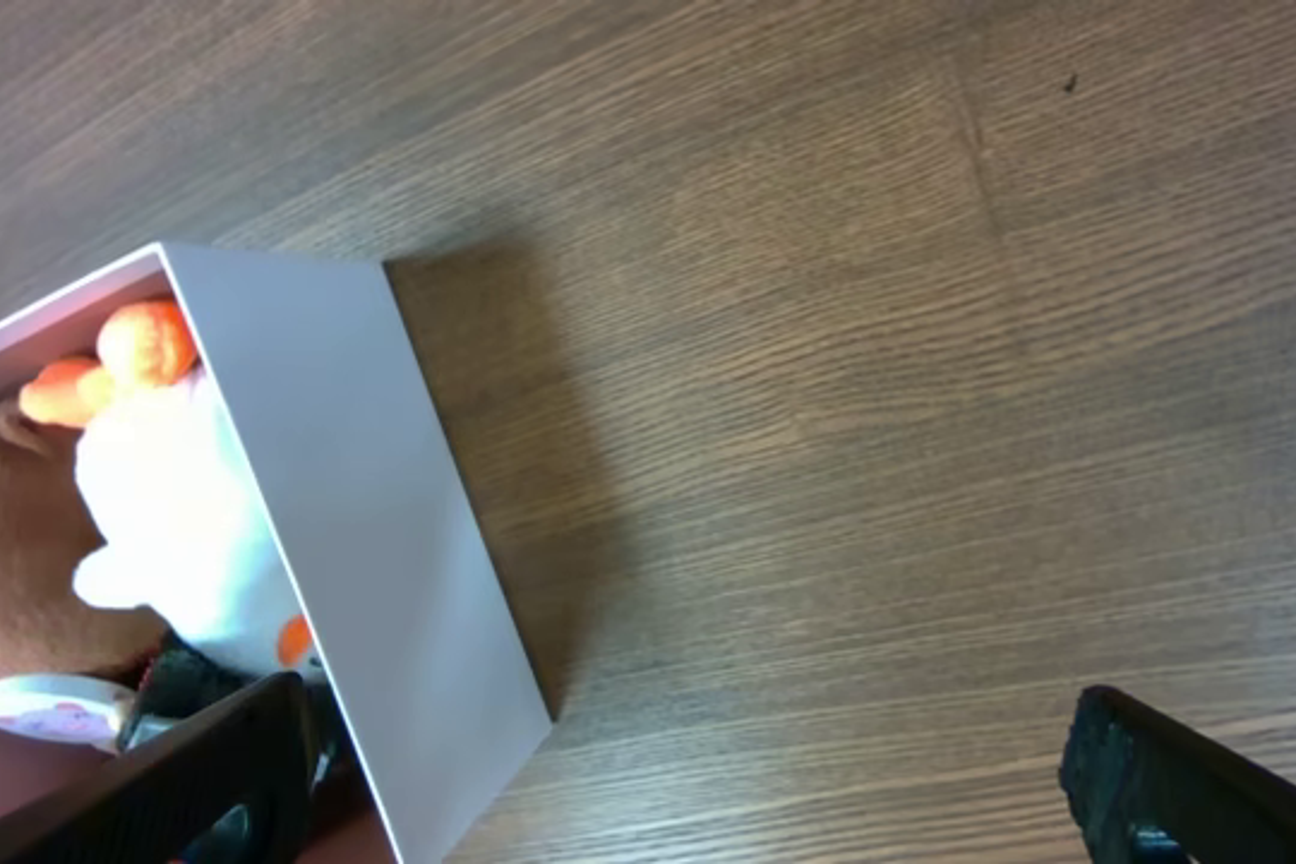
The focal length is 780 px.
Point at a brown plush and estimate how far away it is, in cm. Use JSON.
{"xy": [20, 531], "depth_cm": 25.9}
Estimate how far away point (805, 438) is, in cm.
26.1
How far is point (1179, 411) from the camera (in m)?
0.23
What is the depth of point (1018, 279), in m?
0.24
